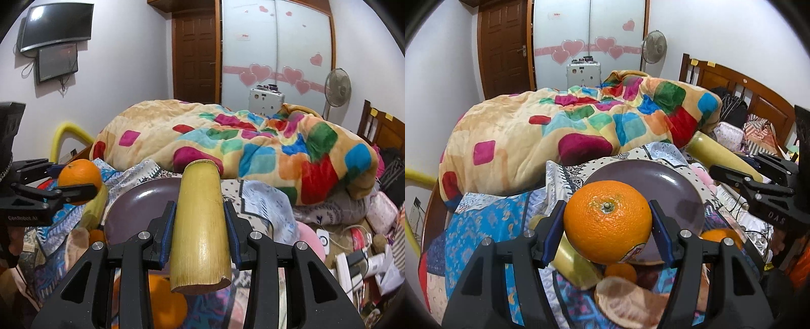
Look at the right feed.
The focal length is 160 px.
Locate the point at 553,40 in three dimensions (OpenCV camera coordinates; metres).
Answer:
(-0.634, -1.438, 1.312)

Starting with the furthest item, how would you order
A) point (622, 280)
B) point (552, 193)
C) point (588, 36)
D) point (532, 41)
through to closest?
point (588, 36)
point (532, 41)
point (552, 193)
point (622, 280)

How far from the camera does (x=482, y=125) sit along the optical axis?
43.1 centimetres

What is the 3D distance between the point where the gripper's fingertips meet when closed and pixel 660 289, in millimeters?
133

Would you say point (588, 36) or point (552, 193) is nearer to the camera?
point (552, 193)

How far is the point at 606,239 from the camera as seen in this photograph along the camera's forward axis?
0.257ft

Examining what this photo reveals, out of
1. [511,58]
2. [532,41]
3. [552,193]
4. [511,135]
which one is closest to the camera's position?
[552,193]

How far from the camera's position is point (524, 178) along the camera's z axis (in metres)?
0.37

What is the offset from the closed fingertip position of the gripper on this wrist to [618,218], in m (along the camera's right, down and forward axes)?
(0.006, -0.004, -0.046)

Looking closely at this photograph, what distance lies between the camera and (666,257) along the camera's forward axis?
6.6 cm

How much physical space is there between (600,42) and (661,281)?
7.016 feet

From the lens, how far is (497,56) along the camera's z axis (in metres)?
1.46

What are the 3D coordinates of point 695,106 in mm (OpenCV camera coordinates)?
(342, -221, 509)

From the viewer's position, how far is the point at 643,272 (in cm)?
14.6

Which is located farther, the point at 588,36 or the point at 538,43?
the point at 588,36

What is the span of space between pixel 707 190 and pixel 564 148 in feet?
1.14

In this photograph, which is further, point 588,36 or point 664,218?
point 588,36

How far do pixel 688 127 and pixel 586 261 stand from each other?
567 millimetres

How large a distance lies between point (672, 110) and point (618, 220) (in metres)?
0.64

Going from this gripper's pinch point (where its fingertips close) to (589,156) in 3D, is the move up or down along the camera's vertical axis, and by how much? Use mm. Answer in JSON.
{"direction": "up", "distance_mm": 52}

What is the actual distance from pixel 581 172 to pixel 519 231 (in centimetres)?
17.4

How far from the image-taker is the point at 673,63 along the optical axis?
54.82 inches

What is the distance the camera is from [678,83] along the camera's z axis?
57.4 centimetres

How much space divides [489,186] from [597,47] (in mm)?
1926

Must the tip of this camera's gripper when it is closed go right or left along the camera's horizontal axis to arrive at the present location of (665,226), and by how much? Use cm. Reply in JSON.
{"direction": "right", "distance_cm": 3.3}

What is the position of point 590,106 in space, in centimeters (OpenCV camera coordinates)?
(-7.3, -23.8, 62.6)

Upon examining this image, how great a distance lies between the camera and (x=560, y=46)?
1.39 metres
